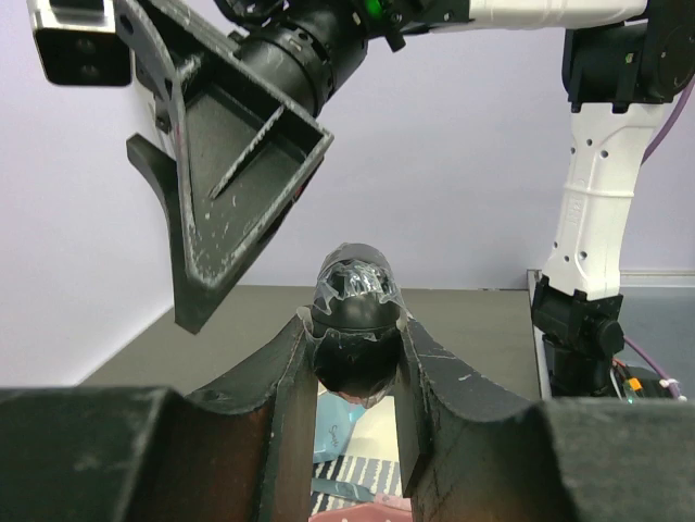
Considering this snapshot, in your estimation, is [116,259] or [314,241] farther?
[314,241]

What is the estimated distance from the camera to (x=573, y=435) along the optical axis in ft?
0.107

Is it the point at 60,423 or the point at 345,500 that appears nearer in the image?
the point at 60,423

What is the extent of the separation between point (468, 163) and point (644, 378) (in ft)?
1.408

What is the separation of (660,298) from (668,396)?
0.245m

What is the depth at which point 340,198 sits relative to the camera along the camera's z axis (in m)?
0.862

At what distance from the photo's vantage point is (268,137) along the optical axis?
0.577 ft

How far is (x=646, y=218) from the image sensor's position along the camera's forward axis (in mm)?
716

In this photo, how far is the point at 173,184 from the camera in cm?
24.2

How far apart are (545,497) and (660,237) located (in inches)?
34.03

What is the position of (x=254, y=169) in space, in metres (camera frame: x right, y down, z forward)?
(-0.041, -0.038, 0.174)

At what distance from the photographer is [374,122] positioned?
77.5cm

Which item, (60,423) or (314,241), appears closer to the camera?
(60,423)

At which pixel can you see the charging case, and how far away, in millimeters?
[354, 290], 105 millimeters

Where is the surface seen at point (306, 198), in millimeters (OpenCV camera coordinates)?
(-96, -131, 883)

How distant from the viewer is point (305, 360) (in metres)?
0.104

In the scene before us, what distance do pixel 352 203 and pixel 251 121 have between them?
26.84 inches

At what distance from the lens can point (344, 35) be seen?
25.4 centimetres
